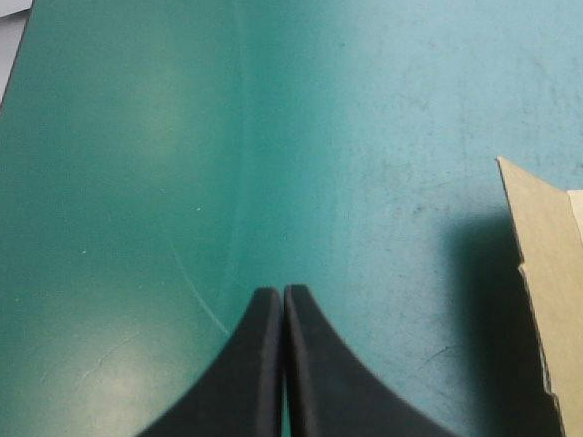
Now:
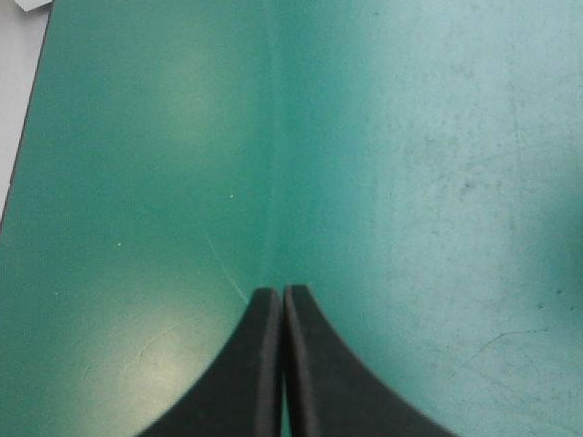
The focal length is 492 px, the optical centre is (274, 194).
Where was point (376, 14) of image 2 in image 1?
[342, 44]
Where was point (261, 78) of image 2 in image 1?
[231, 97]
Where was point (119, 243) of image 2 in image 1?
[83, 251]
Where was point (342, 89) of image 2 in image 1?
[308, 112]
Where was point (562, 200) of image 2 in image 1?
[503, 225]
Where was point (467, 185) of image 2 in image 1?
[419, 207]
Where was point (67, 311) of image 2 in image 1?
[26, 318]
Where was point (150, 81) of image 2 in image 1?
[122, 93]
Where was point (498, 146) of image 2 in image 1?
[448, 173]
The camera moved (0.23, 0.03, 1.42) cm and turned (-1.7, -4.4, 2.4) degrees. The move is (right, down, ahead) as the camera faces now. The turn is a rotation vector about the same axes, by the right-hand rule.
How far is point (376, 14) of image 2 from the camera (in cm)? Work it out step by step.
In image 1: (342, 44)
Lens distortion: small
Without the rotation = (342, 44) rotated by (1.7, 4.4, -2.4) degrees = (375, 22)
Shift in y = 22 - 14 = 8 px, too small to triangulate
Depth ≈ 35.3 cm
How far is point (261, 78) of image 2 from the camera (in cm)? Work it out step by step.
In image 1: (231, 97)
Lens distortion: small
Without the rotation = (231, 97) rotated by (1.7, 4.4, -2.4) degrees = (264, 83)
Shift in y = 83 - 78 = 5 px, too small to triangulate
Depth ≈ 35.1 cm
